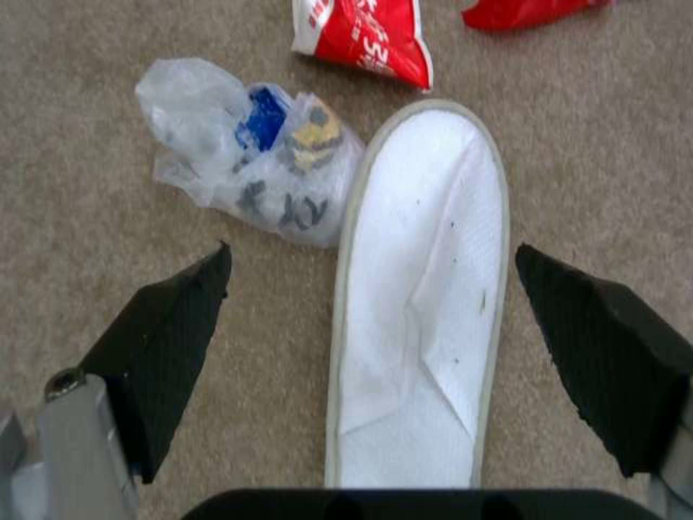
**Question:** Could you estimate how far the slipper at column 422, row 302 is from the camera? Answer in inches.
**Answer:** 7.9 inches from the camera.

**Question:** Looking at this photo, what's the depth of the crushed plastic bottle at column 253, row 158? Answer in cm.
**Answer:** Its depth is about 22.0 centimeters.

